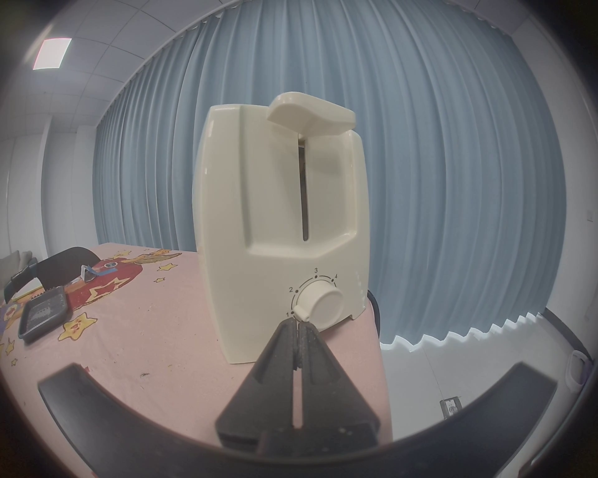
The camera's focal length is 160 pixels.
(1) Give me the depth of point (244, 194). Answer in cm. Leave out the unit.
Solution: 7.7
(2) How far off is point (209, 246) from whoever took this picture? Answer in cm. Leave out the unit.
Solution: 7.3
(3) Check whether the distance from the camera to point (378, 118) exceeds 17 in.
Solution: yes
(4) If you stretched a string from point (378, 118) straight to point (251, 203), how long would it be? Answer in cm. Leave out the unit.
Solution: 85.0
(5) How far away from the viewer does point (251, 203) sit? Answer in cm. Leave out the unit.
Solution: 8.0
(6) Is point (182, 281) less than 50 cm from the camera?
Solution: yes
